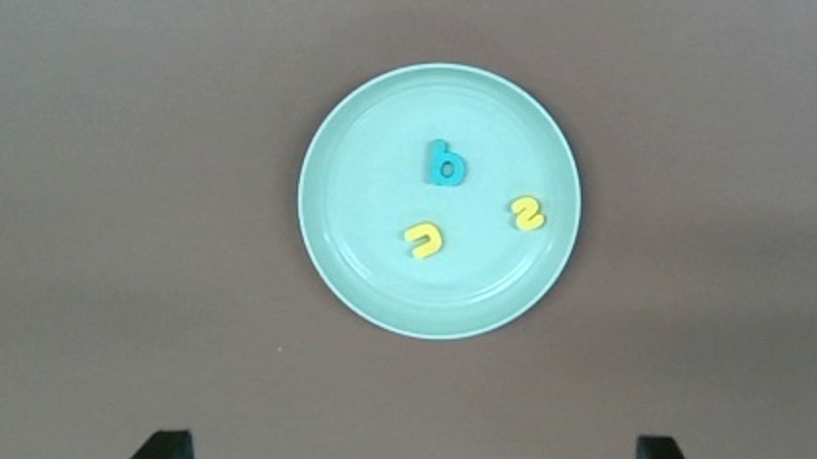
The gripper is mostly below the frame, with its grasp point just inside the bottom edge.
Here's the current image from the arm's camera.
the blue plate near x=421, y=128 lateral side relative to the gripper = Left
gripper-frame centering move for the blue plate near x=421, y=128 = 0.8 inches left, then 2.1 inches up
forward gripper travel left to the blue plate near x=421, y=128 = 15.0 inches
